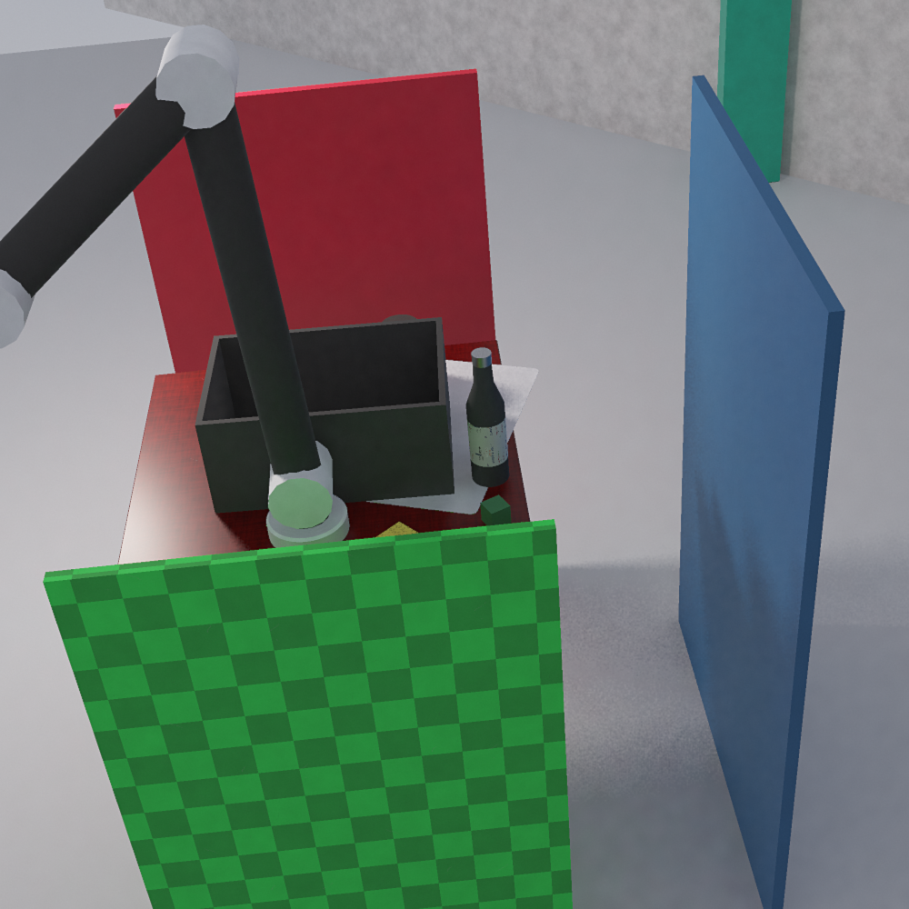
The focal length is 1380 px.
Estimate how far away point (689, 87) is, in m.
4.80
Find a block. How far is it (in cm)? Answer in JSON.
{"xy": [495, 511], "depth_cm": 207.2}
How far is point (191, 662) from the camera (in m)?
1.83
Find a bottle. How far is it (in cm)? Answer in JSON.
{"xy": [486, 424], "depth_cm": 210.4}
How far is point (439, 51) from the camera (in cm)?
548.4
